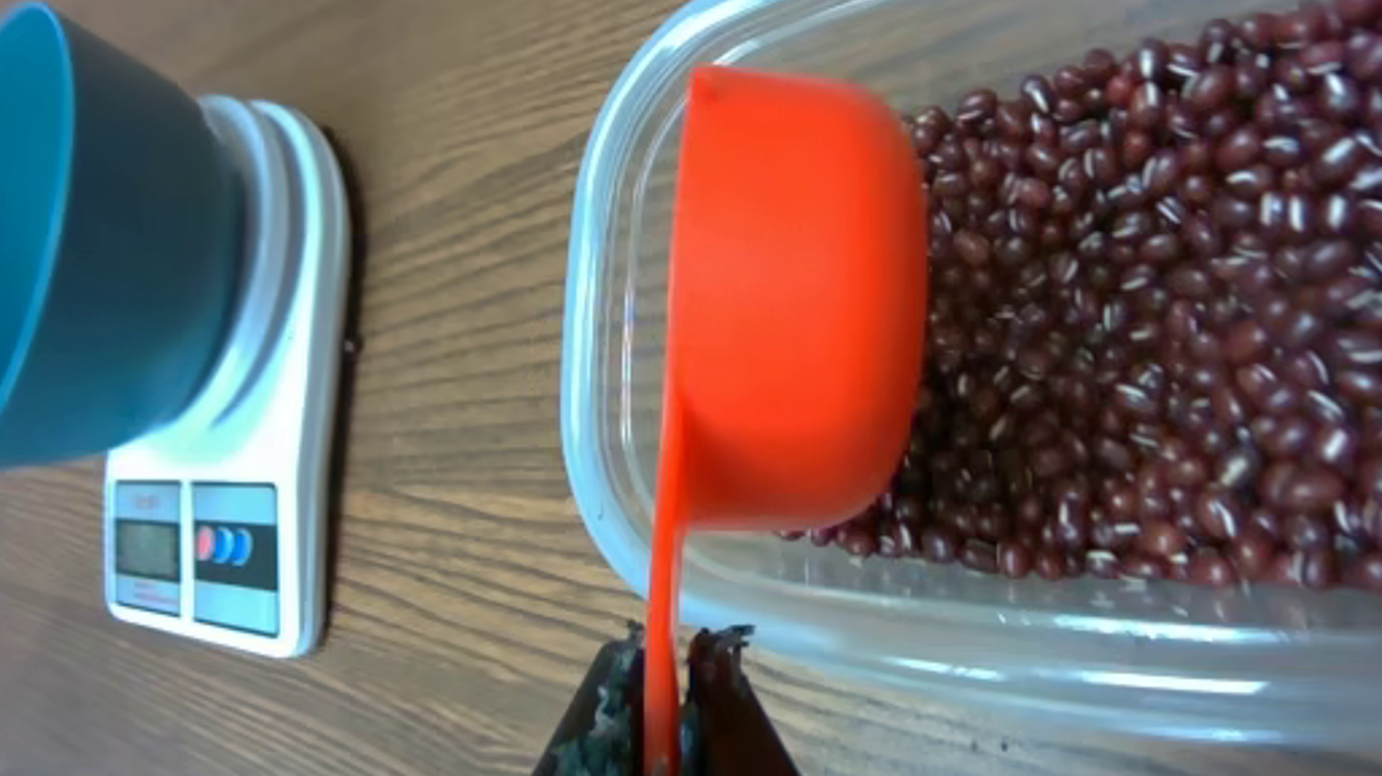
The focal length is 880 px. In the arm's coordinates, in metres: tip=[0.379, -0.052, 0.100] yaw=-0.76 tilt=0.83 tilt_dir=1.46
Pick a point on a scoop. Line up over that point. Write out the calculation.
Scoop: at (798, 227)
Spot straight below the gripper: (841, 655)
Error right in the image ≈ 0.016 m, after correcting for the viewing angle (in raw pixels, the point is left of the landing spot)
Error up in the image ≈ 0.048 m
Image right, in the arm's axes = (cos(yaw), sin(yaw)) = (cos(-0.76), sin(-0.76)) = (0.725, -0.689)
Image up, in the arm's axes = (-sin(yaw), cos(yaw)) = (0.689, 0.725)
Move = error right × image right + error up × image up = 0.016 × (0.725, -0.689) + 0.048 × (0.689, 0.725) = (0.045, 0.024) m
New position = tip + move = (0.379, -0.052) + (0.045, 0.024) = (0.424, -0.028) m
Distance to move = √(0.045² + 0.024²) = 0.051 m
Lined up to begin with (within 0.02 m)? 0.051 ≥ 0.02, so no
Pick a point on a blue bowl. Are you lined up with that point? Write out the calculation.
Blue bowl: at (76, 243)
Spot straight below the gripper: (841, 655)
Error right in the image ≈ -0.227 m
Error up in the image ≈ 0.101 m
Image right, in the arm's axes = (cos(yaw), sin(yaw)) = (cos(-0.76), sin(-0.76)) = (0.725, -0.689)
Image up, in the arm's axes = (-sin(yaw), cos(yaw)) = (0.689, 0.725)
Move = error right × image right + error up × image up = -0.227 × (0.725, -0.689) + 0.101 × (0.689, 0.725) = (-0.095, 0.230) m
New position = tip + move = (0.379, -0.052) + (-0.095, 0.230) = (0.284, 0.178) m
Distance to move = √((-0.095)² + 0.230²) = 0.249 m
Lined up (within 0.02 m)? 0.249 ≥ 0.02, so no
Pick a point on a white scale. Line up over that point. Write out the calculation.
White scale: at (219, 483)
Spot straight below the gripper: (841, 655)
Error right in the image ≈ -0.282 m
Error up in the image ≈ 0.038 m
Image right, in the arm's axes = (cos(yaw), sin(yaw)) = (cos(-0.76), sin(-0.76)) = (0.725, -0.689)
Image up, in the arm's axes = (-sin(yaw), cos(yaw)) = (0.689, 0.725)
Move = error right × image right + error up × image up = -0.282 × (0.725, -0.689) + 0.038 × (0.689, 0.725) = (-0.178, 0.222) m
New position = tip + move = (0.379, -0.052) + (-0.178, 0.222) = (0.201, 0.170) m
Distance to move = √((-0.178)² + 0.222²) = 0.285 m
Lined up to begin with (within 0.02 m)? 0.285 ≥ 0.02, so no
